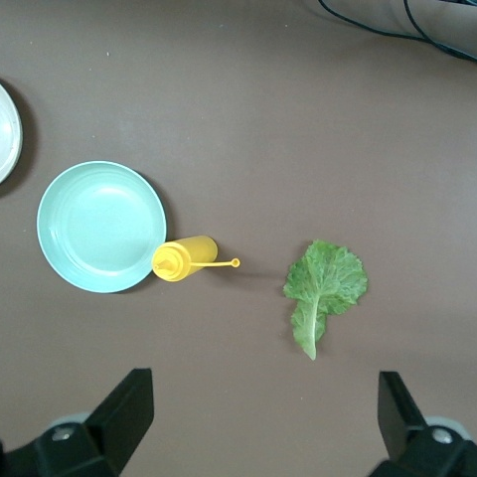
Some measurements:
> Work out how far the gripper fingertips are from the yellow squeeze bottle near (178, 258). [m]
approx. 0.312 m
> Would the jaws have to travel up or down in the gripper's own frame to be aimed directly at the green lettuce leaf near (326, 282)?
down
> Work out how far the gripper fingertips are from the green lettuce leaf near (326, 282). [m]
approx. 0.418 m
